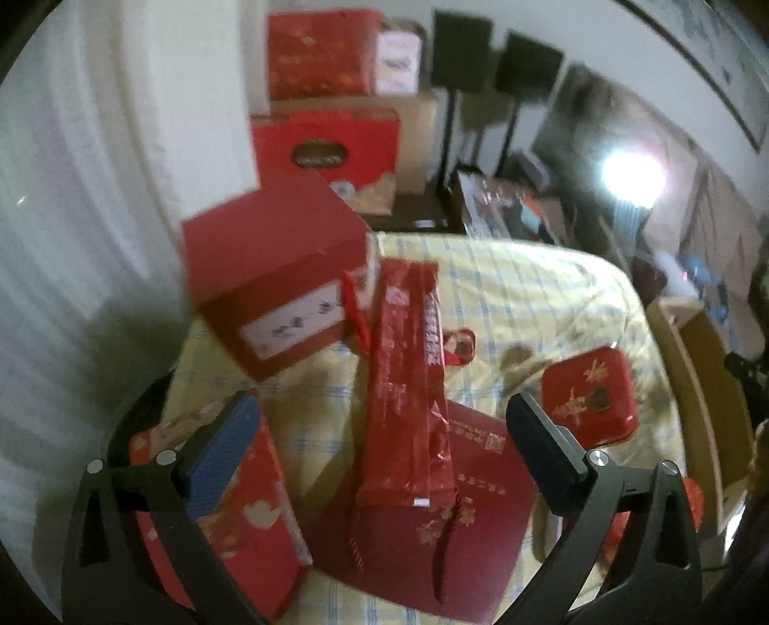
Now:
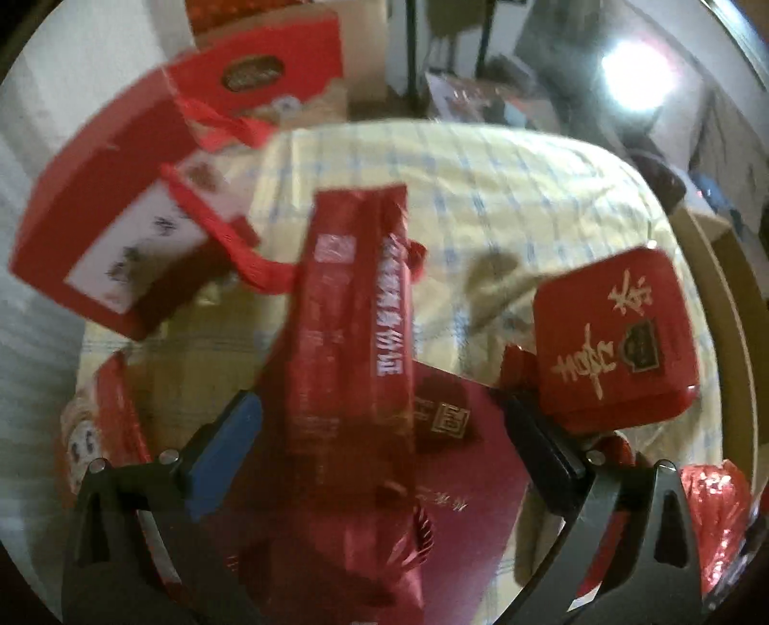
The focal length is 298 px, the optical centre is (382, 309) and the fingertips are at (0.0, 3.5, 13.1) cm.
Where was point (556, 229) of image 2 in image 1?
[558, 329]
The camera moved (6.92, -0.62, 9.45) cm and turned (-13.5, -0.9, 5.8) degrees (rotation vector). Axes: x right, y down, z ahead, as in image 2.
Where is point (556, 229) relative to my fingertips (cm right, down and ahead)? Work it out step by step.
Match in image 1: (558, 329)
Lens distortion: too large to triangulate
Estimated depth: about 19.2 cm
Right of the camera: about 13.2 cm
Down from the camera: about -6.1 cm
From the fingertips = (right, down, depth) - fingertips = (13.2, -6.1, 19.2) - (0.0, 3.5, 13.1) = (13.2, -9.6, 6.1) cm
Between the fingers? no
